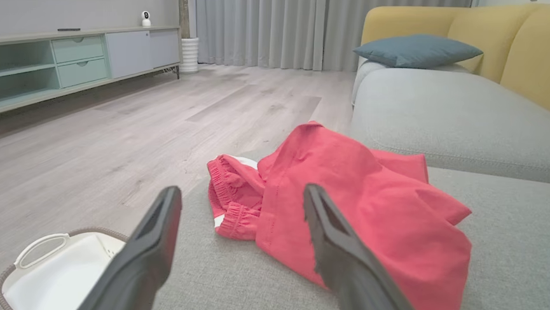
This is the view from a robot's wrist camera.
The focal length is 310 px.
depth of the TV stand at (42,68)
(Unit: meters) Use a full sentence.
The photo places the TV stand at (42,68) at a depth of 1.69 metres.
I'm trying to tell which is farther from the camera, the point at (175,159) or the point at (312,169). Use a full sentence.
Seen from the camera, of the point at (175,159) and the point at (312,169) the further one is the point at (175,159).
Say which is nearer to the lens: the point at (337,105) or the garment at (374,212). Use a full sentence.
Between the point at (337,105) and the garment at (374,212), the one that comes first in depth is the garment at (374,212).
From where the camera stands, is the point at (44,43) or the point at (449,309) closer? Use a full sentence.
Comparing the point at (44,43) and the point at (449,309), the smaller distance from the camera belongs to the point at (449,309).
